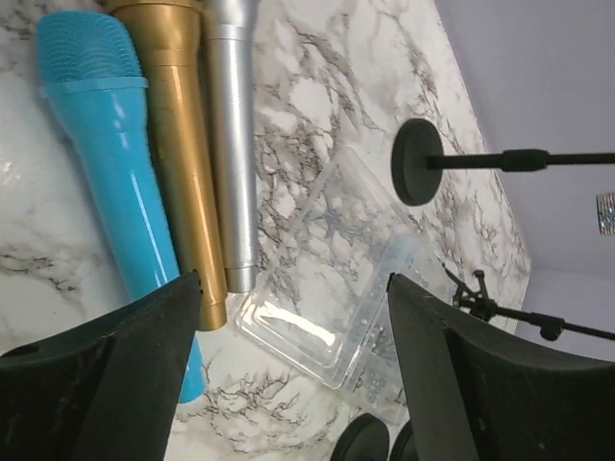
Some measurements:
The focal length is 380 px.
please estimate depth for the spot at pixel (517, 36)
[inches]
19.0
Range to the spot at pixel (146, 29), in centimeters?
19.8
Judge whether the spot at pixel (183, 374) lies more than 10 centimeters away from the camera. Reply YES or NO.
YES
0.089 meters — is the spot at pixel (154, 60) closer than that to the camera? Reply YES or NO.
NO
